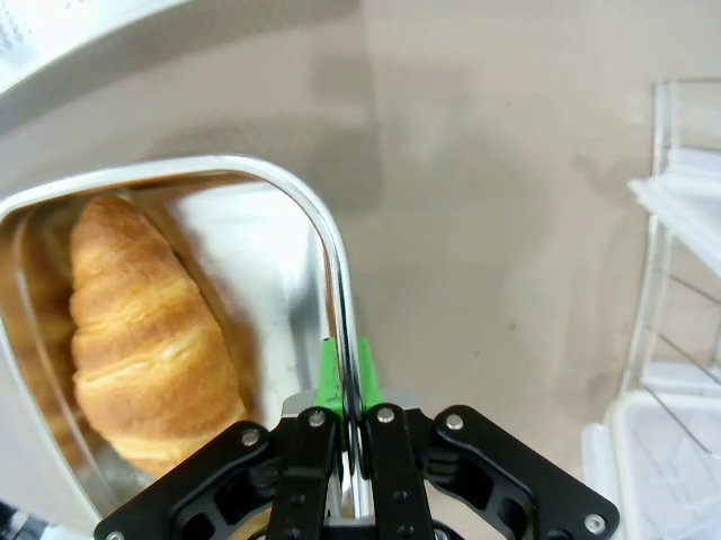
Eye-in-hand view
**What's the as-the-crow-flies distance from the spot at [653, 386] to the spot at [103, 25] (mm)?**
roughly 440 mm

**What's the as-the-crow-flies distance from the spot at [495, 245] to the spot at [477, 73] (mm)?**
roughly 92 mm

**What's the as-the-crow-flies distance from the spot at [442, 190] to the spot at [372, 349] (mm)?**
roughly 100 mm

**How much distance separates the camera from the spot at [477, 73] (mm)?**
roughly 184 mm

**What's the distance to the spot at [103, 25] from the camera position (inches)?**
roughly 7.1 in

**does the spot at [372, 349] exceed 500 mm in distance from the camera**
no

